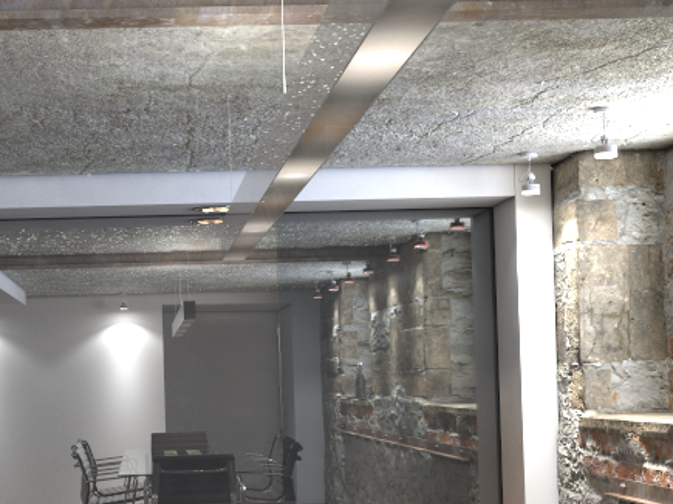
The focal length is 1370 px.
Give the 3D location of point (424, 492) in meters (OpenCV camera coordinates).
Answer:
(0.40, 1.10, 6.26)

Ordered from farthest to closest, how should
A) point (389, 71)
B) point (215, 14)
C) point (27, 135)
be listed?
point (27, 135) > point (215, 14) > point (389, 71)

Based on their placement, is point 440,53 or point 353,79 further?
point 440,53

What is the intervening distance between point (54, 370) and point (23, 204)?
82cm

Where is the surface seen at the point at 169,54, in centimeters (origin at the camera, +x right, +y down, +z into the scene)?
(-46, -54, 379)

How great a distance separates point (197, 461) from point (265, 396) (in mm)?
429

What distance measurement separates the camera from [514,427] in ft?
20.0

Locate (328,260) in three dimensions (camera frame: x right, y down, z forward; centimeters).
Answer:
(-4, 4, 630)

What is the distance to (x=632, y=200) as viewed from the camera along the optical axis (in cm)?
578

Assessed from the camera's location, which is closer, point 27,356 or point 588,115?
point 588,115

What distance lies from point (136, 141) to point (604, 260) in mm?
1983

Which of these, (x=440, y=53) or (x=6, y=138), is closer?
(x=440, y=53)

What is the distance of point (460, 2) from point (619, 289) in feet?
9.23

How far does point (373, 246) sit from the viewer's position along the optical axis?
634 cm

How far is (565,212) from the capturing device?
590 cm

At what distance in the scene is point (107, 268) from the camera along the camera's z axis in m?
6.18

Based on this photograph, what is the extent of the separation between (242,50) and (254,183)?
2.85 feet

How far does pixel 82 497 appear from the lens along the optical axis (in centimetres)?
607

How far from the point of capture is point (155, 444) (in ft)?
20.1

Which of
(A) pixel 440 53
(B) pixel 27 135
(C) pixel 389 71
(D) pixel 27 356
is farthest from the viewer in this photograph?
(D) pixel 27 356

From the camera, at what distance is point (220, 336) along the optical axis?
622cm

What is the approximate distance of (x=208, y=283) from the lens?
6241 millimetres

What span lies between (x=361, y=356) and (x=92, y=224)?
1.36 meters
